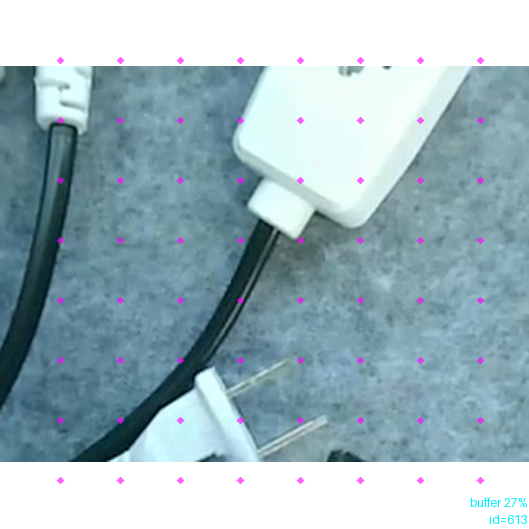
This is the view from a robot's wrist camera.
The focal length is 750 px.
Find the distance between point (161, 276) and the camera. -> roughly 151 millimeters
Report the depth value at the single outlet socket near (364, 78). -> roughly 135 millimeters
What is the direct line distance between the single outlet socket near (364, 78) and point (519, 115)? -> roughly 40 millimeters
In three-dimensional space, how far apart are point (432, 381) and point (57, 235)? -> roughly 76 millimeters
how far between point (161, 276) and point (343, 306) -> roughly 37 millimeters
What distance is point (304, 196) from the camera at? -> roughly 137 millimeters
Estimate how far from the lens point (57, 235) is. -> roughly 141 millimeters
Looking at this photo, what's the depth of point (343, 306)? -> roughly 148 millimeters
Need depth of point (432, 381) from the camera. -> roughly 145 millimeters
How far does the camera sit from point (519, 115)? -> roughly 155 millimeters
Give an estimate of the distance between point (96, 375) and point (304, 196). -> roughly 53 millimeters
